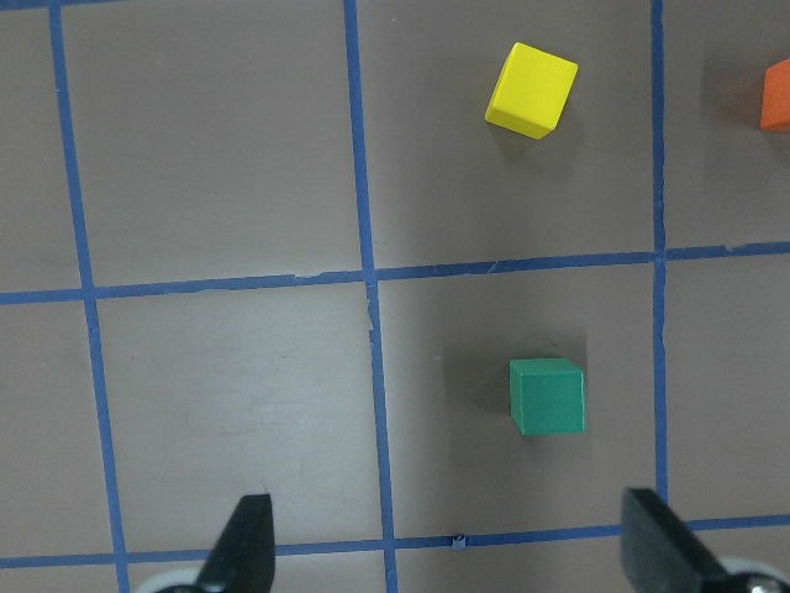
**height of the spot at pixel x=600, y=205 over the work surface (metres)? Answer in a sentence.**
Relative to the work surface, the height of the spot at pixel x=600, y=205 is 0.000 meters.

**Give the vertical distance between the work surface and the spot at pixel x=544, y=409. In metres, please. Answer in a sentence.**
The spot at pixel x=544, y=409 is 0.051 meters above the work surface.

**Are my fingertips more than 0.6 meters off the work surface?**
no

